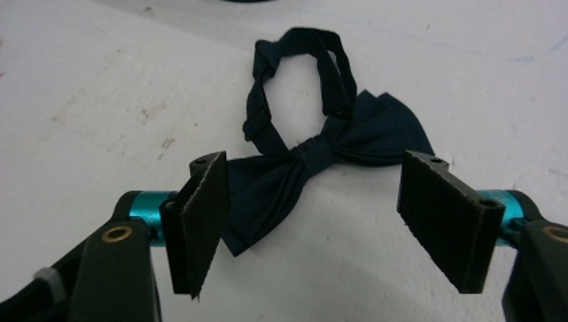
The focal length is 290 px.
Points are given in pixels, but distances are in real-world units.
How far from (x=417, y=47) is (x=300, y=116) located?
0.291 ft

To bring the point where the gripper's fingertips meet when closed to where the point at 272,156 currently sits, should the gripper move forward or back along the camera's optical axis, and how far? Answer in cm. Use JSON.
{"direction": "forward", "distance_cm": 4.3}

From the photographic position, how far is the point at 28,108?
220mm

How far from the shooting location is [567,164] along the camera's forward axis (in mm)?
141

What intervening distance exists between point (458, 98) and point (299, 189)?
0.106 m

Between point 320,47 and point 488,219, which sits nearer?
point 488,219

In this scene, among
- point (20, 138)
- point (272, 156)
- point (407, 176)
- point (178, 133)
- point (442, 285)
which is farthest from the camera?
point (20, 138)

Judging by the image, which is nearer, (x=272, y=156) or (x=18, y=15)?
(x=272, y=156)

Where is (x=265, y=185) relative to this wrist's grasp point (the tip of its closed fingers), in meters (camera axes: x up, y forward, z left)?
(-0.006, 0.038, 0.018)

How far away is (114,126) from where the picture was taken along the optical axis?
0.198 meters

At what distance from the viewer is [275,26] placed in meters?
0.216

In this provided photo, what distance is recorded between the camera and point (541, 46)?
172mm

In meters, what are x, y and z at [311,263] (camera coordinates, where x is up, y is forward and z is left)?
(-0.049, 0.140, -0.013)

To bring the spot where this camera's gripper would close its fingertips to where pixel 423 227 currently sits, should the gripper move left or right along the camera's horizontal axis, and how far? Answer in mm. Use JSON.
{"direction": "right", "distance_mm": 33}

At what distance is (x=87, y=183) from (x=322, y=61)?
0.167 meters

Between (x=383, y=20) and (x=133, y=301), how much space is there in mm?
216

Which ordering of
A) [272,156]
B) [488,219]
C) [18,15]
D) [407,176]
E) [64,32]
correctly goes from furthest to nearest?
[18,15], [64,32], [272,156], [407,176], [488,219]

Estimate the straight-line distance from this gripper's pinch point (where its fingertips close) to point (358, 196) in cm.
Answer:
5.0

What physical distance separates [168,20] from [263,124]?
0.147 metres

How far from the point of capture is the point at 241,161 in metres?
0.158

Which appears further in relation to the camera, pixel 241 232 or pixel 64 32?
pixel 64 32

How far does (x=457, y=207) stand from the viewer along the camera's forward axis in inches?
2.87

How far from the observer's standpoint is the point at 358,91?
17.8 cm

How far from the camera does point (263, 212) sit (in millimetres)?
147

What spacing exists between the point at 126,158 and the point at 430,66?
19.9cm

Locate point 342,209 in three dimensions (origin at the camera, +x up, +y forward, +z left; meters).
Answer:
(-0.025, 0.149, -0.030)

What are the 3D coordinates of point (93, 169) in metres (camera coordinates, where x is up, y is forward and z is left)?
(-0.006, 0.185, 0.122)
